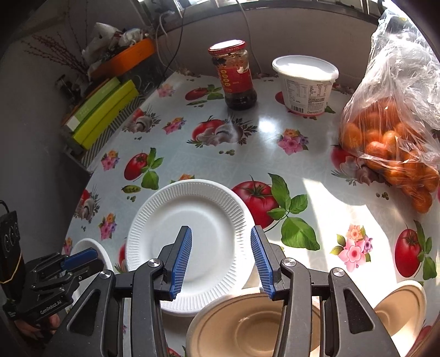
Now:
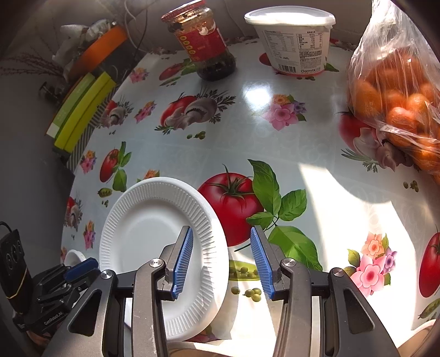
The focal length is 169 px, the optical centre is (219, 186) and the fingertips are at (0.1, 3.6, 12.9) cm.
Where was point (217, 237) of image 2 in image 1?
[248, 222]
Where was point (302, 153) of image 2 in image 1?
[305, 171]
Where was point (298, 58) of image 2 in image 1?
[307, 102]
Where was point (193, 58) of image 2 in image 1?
[226, 89]
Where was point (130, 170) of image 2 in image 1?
[161, 172]
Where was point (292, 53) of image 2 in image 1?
[303, 98]
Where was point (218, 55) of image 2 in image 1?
[246, 91]
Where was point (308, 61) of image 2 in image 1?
[313, 105]
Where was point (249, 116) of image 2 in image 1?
[268, 143]
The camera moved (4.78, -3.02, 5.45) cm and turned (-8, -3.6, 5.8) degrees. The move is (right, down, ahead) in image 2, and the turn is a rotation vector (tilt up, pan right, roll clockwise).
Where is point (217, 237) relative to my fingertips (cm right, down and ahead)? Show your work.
In image 1: (248, 222)
Lens distortion: small
With the camera's turn undone = (248, 222) rotated by (8, 3.6, -5.8) degrees = (261, 195)
Disparity in x = 261 − 217 = 44 px
Pixels from centre = 261 − 219 = 42 px
Depth = (focal length × move right − pixels from centre × move ahead) ÷ disparity = (169 × 4.78 − 42 × 5.45) ÷ 44 = (807.82 − 228.9) ÷ 44 = 578.92 ÷ 44 = 13.2 cm
Right of the camera = (x − centre x) × depth ÷ focal length = (217 − 219) × 13.2 ÷ 169 = -0.2 cm
Down from the camera = (y − centre y) × depth ÷ focal length = (237 − 186) × 13.2 ÷ 169 = 4.0 cm
From the fingertips = (right, down, depth) − fingertips = (-0.2, 4.0, 13.2) − (0.1, 3.6, 12.9) = (-0.3, 0.4, 0.3) cm
If I closed now, would that point be between the fingertips? yes
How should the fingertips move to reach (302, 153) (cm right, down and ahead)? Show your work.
In image 1: (305, 171)
Lens distortion: noticeable, but triangulation still works here
With the camera's turn undone = (305, 171) rotated by (8, 3.6, -5.8) degrees = (318, 136)
Disparity in y = 136 − 153 = -17 px
Pixels from centre = 136 − 186 = -50 px
Depth = (focal length × move down − pixels from centre × move ahead) ÷ disparity = (169 × (-3.02) − (-50) × 5.45) ÷ (-17) = (-510.38 − (-272.5)) ÷ (-17) = -237.88 ÷ (-17) = 14.0 cm
Right of the camera ≈ 7.6 cm
Down from the camera ≈ -3.0 cm
From the fingertips = (right, down, depth) − fingertips = (7.6, -3.0, 14.0) − (0.1, 3.6, 12.9) = (7.5, -6.6, 1.1) cm
If I closed now, would that point be between the fingertips? no
